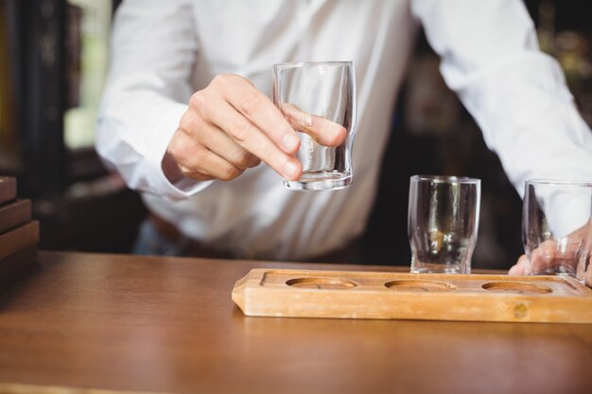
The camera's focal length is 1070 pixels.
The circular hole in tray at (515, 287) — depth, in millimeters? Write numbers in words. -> Seven hundred seventy-five millimetres
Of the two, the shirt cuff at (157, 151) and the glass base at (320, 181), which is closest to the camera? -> The glass base
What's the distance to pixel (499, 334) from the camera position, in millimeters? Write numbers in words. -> Seven hundred eight millimetres
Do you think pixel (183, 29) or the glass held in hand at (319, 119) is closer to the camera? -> The glass held in hand at (319, 119)
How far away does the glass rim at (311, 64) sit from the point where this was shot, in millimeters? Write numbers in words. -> Seven hundred thirty-two millimetres
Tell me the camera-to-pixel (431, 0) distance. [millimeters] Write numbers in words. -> One thousand one hundred sixty millimetres
